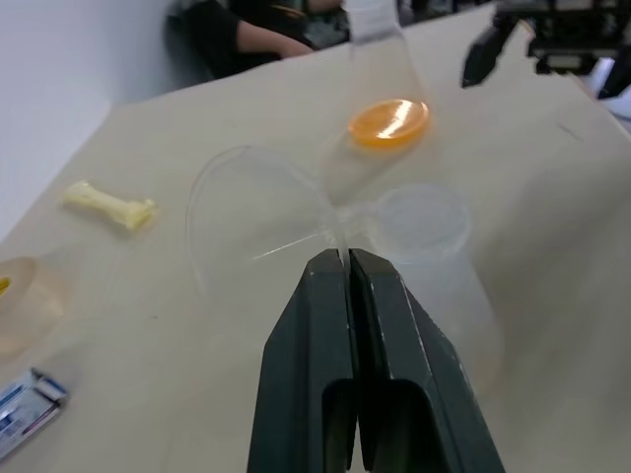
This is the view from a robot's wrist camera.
Find the orange liquid. Give the pixel, then the depth in millimetres. Write 'none' for anything that's not in the picture.
(389, 120), 461 millimetres

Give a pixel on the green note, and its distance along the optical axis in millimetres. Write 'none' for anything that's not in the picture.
none

